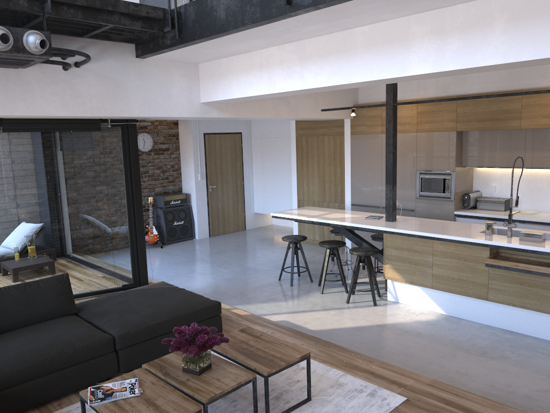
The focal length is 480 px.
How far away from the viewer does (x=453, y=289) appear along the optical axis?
5047 millimetres

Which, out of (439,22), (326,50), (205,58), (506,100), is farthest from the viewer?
(506,100)

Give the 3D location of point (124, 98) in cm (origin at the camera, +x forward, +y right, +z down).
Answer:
(501, -158, -121)

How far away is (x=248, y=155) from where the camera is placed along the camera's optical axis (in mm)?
10405

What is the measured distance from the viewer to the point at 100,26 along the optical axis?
4307 mm

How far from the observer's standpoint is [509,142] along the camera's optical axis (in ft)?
20.7

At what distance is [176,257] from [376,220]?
376 centimetres

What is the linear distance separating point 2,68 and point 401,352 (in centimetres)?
438

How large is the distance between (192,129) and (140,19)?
5014 millimetres

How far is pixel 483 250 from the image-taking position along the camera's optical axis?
15.6 ft

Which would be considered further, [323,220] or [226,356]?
[323,220]

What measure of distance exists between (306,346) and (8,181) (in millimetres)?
3640

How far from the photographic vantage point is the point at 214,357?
124 inches

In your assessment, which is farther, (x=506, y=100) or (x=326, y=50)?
(x=506, y=100)

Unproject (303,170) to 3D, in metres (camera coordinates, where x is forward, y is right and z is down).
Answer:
(8.71, 0.53, -0.79)

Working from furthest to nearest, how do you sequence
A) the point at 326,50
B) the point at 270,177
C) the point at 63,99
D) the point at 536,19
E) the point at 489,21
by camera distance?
1. the point at 270,177
2. the point at 63,99
3. the point at 326,50
4. the point at 489,21
5. the point at 536,19

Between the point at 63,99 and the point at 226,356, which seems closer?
the point at 226,356

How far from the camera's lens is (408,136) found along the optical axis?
23.4 feet

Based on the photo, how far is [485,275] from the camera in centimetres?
478

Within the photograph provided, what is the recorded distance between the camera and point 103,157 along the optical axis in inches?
219

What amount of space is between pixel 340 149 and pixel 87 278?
4.51 m

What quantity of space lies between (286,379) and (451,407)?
3.76 ft

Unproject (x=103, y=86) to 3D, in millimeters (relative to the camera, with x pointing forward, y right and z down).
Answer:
(4840, -1744, -1294)
